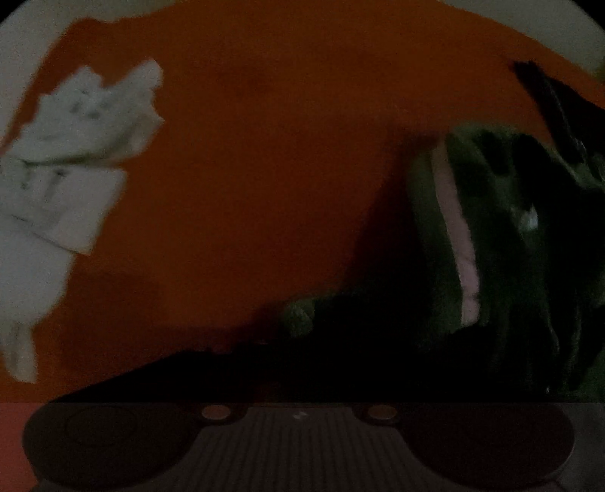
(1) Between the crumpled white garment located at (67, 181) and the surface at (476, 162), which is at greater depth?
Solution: crumpled white garment located at (67, 181)
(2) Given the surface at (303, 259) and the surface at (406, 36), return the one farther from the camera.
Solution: surface at (406, 36)
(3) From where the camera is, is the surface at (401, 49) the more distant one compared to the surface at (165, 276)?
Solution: Yes
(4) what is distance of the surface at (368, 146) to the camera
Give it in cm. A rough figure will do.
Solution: 24
